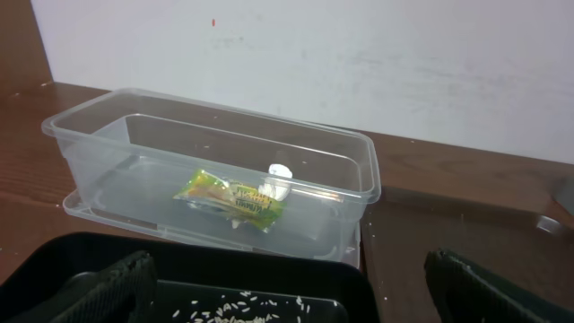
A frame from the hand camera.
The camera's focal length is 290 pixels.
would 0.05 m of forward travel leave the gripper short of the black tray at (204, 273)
yes

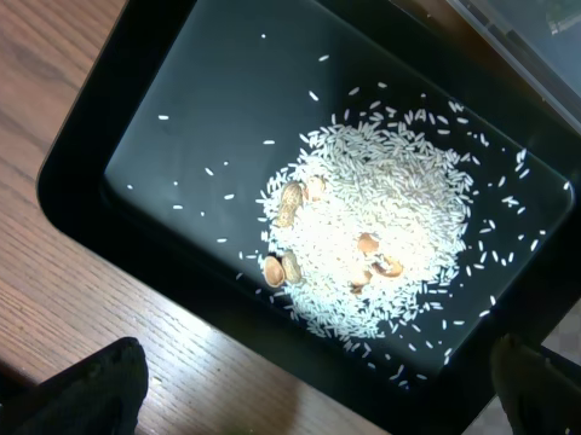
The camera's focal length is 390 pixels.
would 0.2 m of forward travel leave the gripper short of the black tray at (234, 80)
no

